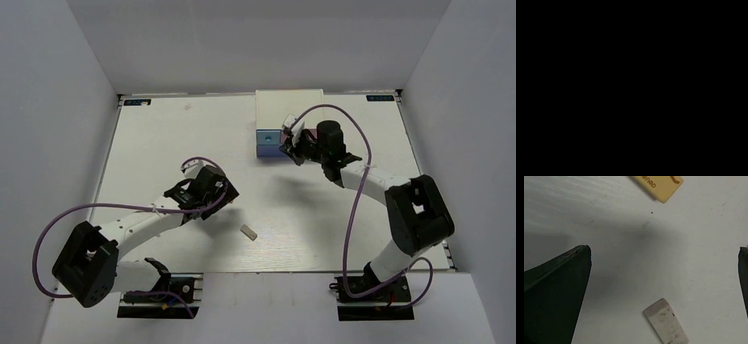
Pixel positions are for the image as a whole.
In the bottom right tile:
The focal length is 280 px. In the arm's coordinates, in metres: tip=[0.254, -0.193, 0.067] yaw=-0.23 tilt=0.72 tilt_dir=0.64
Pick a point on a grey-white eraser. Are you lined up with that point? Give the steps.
Grey-white eraser: pixel (666, 324)
Where the gripper would land, going straight down: (627, 221)
Error right in the picture ≈ 0.024 m
Error up in the picture ≈ -0.094 m
Picture right, in the arm's axes = (cos(yaw), sin(yaw)) = (cos(-0.23), sin(-0.23)) = (0.974, -0.228)
Picture up, in the arm's axes = (-sin(yaw), cos(yaw)) = (0.228, 0.974)
Move = error right * picture right + error up * picture up = 0.024 * (0.974, -0.228) + (-0.094) * (0.228, 0.974) = (0.002, -0.097) m
Goal = tip + move = (0.254, -0.193) + (0.002, -0.097) = (0.256, -0.290) m
Distance to move = sqrt(0.002^2 + (-0.097)^2) = 0.097 m
Lined up (within 0.02 m)? 0.097 >= 0.02, so no
